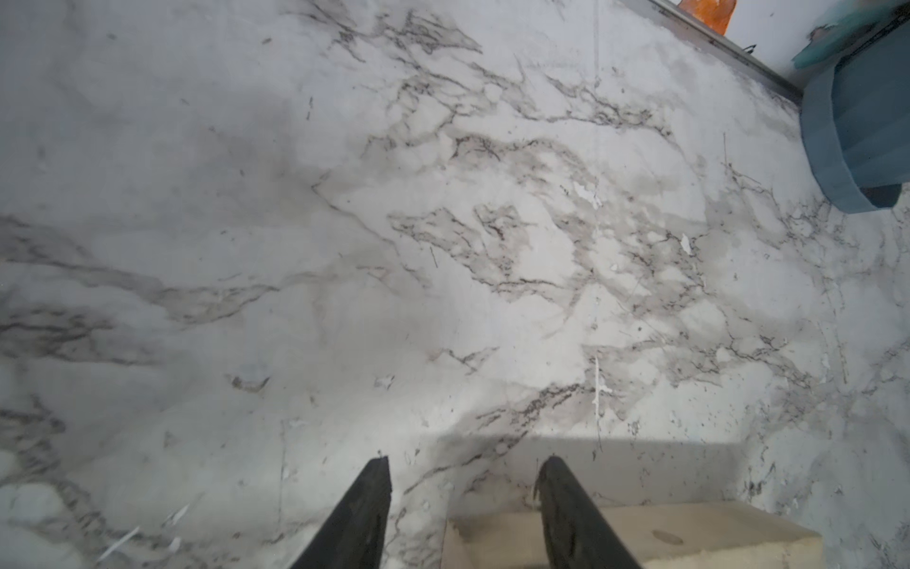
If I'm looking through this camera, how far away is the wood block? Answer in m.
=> 0.156 m.
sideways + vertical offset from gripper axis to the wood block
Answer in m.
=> Right 0.129 m, then down 0.083 m.
